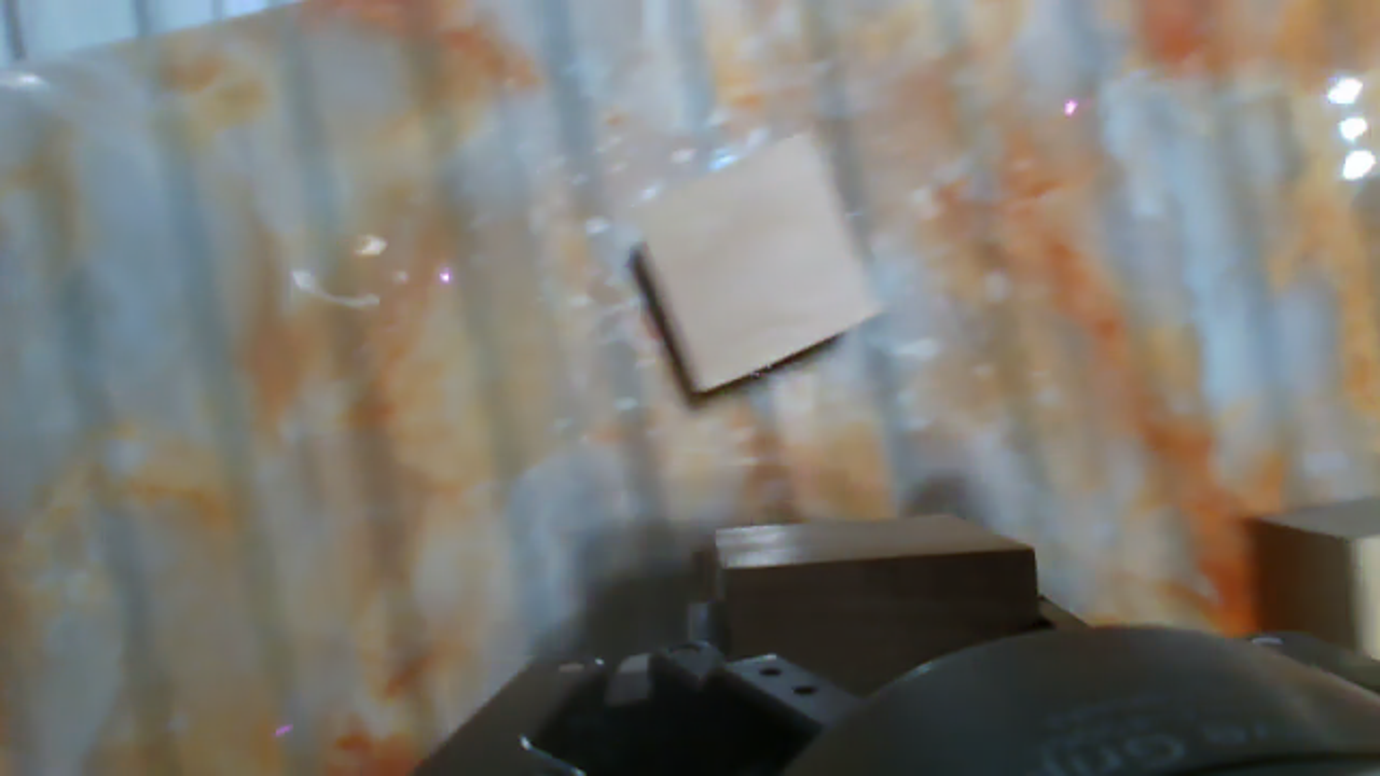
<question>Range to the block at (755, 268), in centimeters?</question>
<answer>28.4cm</answer>
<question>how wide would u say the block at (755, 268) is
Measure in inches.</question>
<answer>2.3in</answer>
